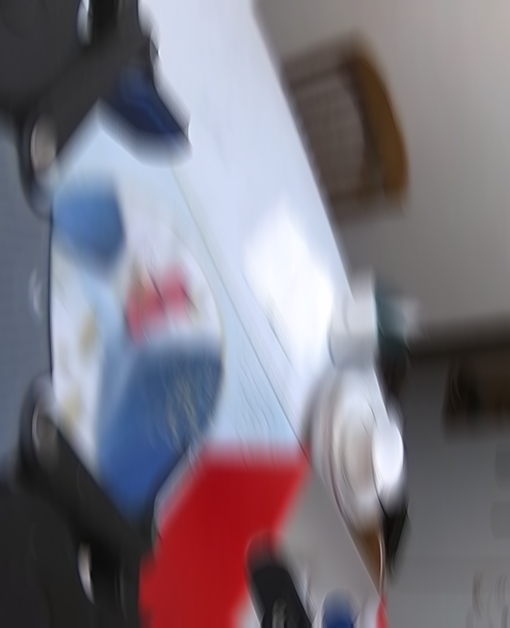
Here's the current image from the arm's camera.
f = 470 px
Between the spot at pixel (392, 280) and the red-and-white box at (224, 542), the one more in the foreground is the red-and-white box at (224, 542).
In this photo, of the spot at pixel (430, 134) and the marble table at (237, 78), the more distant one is the spot at pixel (430, 134).
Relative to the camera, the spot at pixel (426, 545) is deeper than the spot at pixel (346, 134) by 75.7 centimetres.
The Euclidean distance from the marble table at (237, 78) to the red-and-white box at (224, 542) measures 50.8 centimetres.
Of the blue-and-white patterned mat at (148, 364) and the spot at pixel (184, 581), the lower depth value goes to the spot at pixel (184, 581).
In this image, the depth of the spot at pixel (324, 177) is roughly 128.7 centimetres.
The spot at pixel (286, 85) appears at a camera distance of 122.3 centimetres.
